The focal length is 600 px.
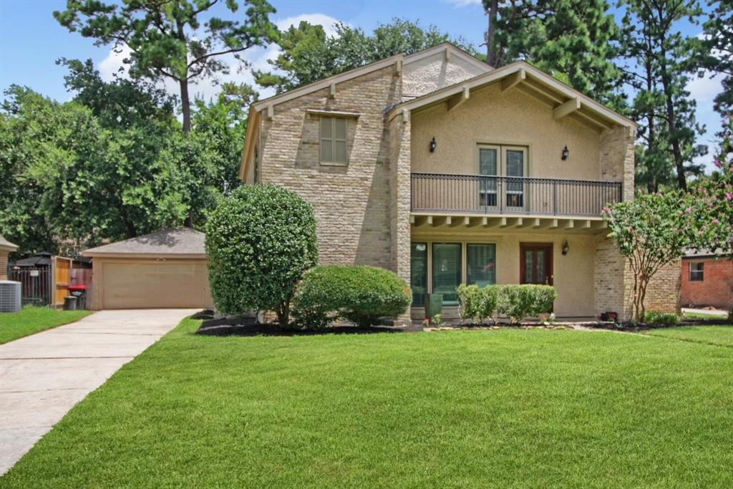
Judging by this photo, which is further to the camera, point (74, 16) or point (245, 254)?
point (74, 16)

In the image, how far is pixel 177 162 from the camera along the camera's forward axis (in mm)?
29016

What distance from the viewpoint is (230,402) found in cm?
677

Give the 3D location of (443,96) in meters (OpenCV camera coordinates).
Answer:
(2.08, -4.01, 16.23)

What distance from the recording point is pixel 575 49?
28.4 meters

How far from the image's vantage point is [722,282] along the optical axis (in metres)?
27.2

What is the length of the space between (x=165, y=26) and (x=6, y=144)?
32.7 feet

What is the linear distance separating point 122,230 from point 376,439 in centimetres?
2633

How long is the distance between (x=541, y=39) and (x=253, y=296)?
22227 mm

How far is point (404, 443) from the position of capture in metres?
5.36

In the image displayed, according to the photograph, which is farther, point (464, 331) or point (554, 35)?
point (554, 35)

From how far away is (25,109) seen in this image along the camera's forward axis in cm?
2977

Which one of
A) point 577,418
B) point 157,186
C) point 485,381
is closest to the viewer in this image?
point 577,418

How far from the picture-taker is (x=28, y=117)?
97.1ft

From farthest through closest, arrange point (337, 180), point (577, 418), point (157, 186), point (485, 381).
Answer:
point (157, 186) > point (337, 180) > point (485, 381) > point (577, 418)

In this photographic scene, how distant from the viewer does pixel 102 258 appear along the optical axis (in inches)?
987

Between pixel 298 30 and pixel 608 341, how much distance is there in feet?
107

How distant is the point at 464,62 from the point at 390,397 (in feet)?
49.1

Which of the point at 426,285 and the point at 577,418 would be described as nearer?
the point at 577,418

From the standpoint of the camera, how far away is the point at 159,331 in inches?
595

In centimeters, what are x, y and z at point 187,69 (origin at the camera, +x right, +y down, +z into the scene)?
(-957, -933, 3203)

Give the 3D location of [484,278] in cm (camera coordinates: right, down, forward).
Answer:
(351, 102, 1780)

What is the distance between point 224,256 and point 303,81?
77.0 ft
